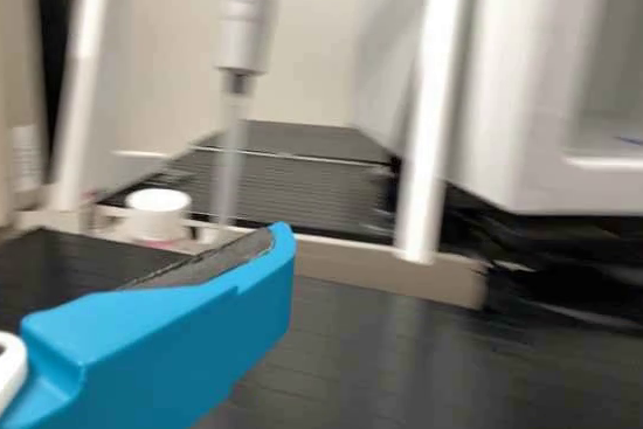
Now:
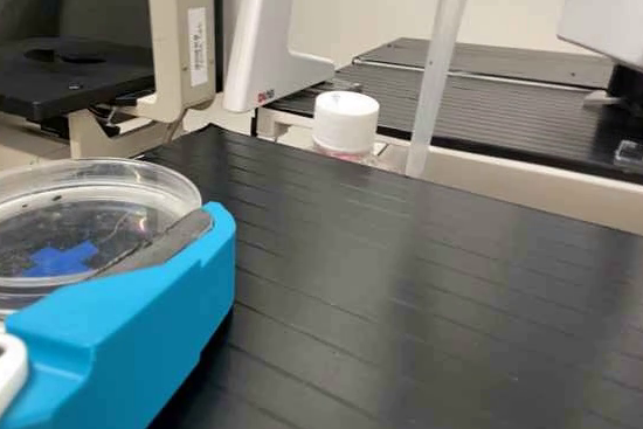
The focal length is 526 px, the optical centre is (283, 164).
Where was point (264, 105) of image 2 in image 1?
[97, 202]
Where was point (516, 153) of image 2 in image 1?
[305, 228]
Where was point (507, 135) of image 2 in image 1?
[302, 212]
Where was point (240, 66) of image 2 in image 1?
[68, 171]
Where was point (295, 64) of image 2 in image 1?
[125, 163]
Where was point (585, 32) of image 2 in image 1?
[363, 123]
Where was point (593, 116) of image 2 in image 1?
[374, 189]
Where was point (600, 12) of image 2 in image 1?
[369, 109]
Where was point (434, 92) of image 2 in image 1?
[229, 188]
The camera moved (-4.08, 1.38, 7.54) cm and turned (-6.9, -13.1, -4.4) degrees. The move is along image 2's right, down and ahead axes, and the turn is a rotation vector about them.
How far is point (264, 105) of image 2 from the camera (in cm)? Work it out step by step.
Match in image 1: (97, 202)
Lens distortion: small
Without the rotation = (97, 202) rotated by (6.9, 13.1, 4.4) degrees = (224, 129)
Disparity in x = 224 - 264 = -40 px
Pixels from centre = 224 - 283 = -59 px
Depth = (focal length * move right - pixels from centre * move ahead) / disparity = (526 * (-4.08) - (-59) * 7.54) / (-40) = (-2146.08 - (-444.86)) / (-40) = -1701.22 / (-40) = 42.5 cm
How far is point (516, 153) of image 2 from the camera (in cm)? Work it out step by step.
Match in image 1: (305, 228)
Lens distortion: small
Without the rotation = (305, 228) rotated by (6.9, 13.1, 4.4) degrees = (425, 172)
Disparity in x = 425 - 516 = -91 px
Pixels from centre = 425 - 283 = 142 px
Depth = (focal length * move right - pixels from centre * move ahead) / disparity = (526 * (-4.08) - 142 * 7.54) / (-91) = (-2146.08 - 1070.68) / (-91) = -3216.76 / (-91) = 35.3 cm
